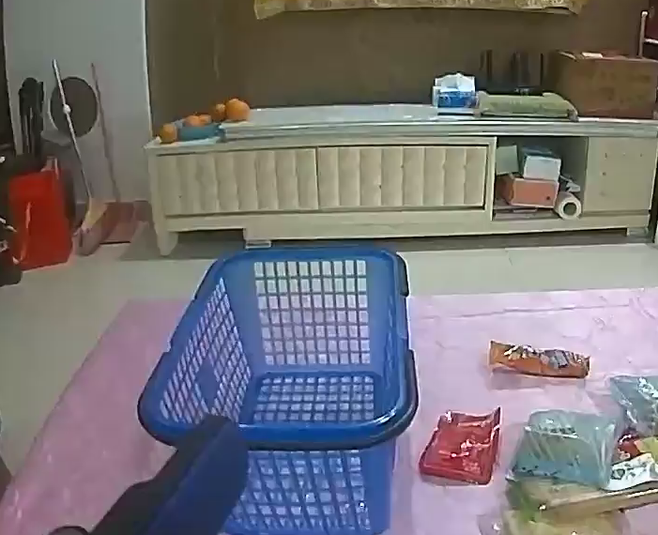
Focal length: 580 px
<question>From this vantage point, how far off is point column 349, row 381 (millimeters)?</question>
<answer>538 millimeters</answer>
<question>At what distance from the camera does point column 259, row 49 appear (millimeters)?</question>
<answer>1960 millimeters</answer>
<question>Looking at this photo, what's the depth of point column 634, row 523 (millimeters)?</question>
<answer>335 millimeters</answer>
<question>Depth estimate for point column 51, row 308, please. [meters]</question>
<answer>1.634 meters</answer>
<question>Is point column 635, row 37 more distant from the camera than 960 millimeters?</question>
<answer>yes</answer>
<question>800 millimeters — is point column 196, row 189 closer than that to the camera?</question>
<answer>no</answer>
